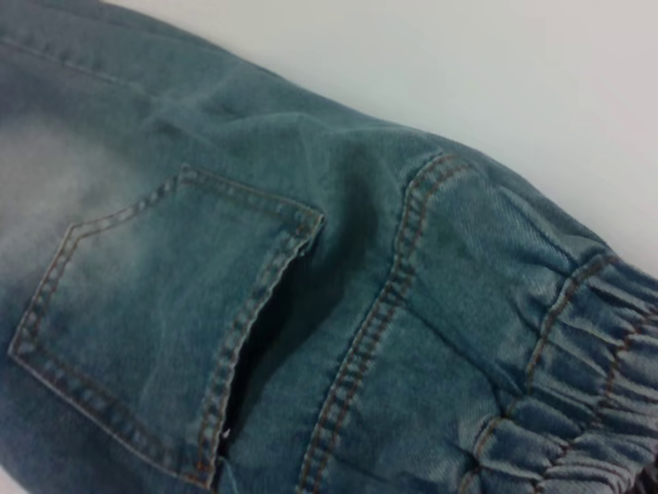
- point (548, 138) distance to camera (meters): 0.271
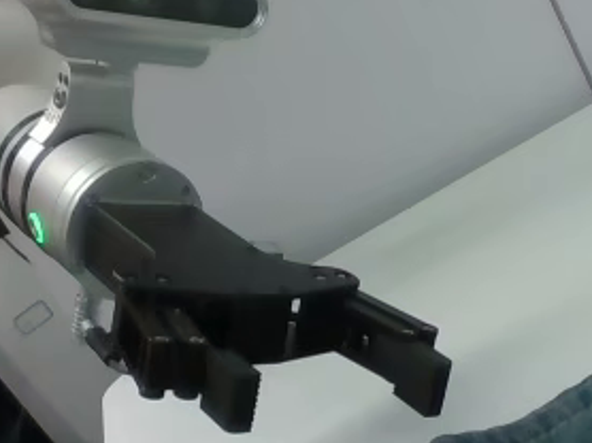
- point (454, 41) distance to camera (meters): 0.872
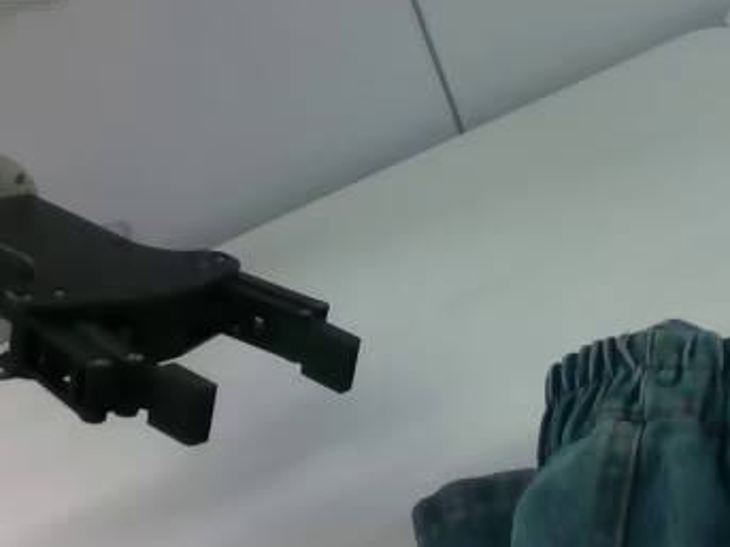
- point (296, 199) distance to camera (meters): 0.877
